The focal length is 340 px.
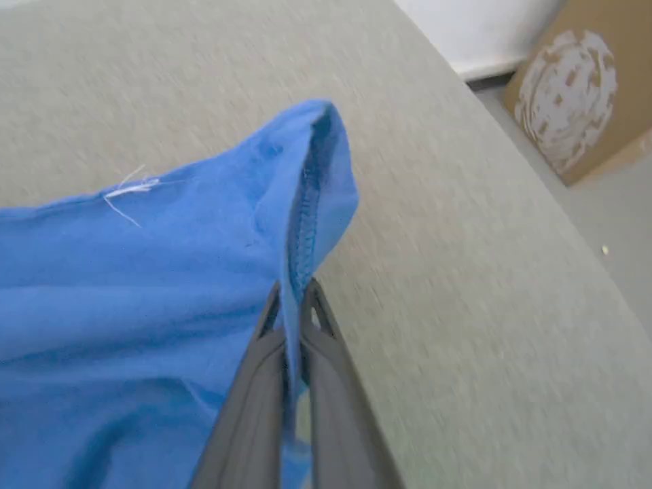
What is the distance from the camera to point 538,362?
16.5 cm

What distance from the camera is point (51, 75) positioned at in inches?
7.93

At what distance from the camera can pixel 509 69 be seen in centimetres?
72.9

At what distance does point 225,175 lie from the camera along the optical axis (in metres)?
0.17

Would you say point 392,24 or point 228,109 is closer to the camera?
point 228,109

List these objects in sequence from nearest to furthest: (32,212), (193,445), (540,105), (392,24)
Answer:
(193,445), (32,212), (392,24), (540,105)

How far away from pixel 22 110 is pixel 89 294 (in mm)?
139

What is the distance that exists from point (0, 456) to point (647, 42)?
77.1 centimetres

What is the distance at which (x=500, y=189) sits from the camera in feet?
0.69

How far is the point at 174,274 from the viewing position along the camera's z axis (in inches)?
5.77

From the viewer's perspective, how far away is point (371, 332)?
15.8 centimetres

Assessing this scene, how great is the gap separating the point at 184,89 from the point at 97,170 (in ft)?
0.25

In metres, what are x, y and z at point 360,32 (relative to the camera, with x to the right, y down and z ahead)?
(0.026, -0.161, 0.269)

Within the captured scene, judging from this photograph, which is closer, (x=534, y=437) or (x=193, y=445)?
(x=193, y=445)

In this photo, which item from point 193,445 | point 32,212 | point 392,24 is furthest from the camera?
point 392,24

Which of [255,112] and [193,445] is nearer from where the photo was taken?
[193,445]

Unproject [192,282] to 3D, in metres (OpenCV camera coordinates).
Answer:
(-0.060, 0.017, 0.145)

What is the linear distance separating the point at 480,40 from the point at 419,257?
60.4cm

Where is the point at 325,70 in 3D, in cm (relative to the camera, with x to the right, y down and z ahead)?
(-0.1, -12.1, 24.2)

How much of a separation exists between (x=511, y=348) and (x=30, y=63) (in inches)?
13.00

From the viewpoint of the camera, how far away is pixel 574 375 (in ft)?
0.54

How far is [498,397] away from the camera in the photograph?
6.08 inches

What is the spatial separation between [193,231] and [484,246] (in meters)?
0.15
